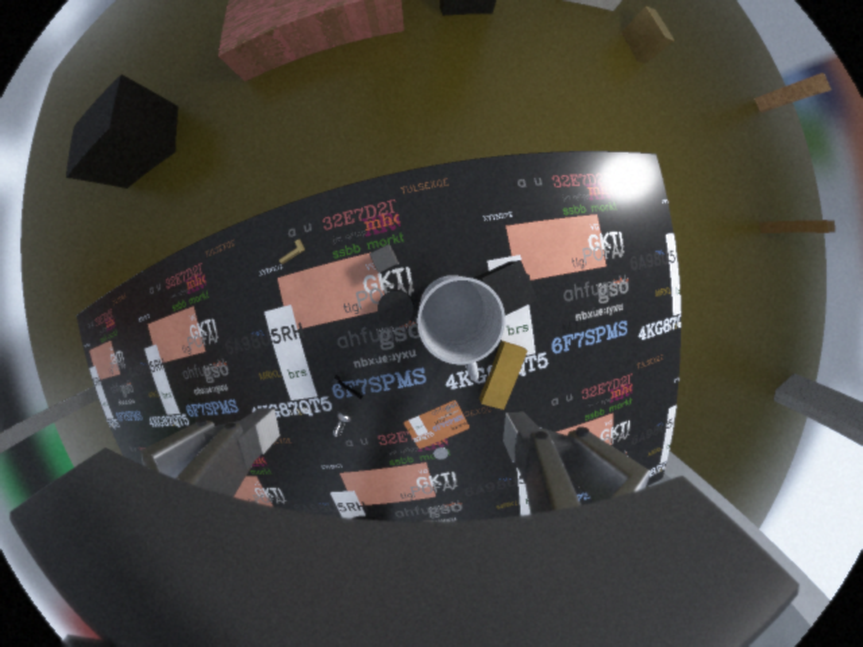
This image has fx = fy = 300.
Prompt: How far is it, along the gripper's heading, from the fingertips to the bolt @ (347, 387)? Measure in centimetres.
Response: 29.4 cm.

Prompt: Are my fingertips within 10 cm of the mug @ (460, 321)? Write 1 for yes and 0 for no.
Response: 0

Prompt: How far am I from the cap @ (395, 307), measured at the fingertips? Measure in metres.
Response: 0.281 m.

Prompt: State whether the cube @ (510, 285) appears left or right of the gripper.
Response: Right.

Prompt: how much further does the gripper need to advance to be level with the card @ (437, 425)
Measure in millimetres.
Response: 304 mm.

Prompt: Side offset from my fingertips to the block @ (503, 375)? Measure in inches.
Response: Right: 4.7 in.

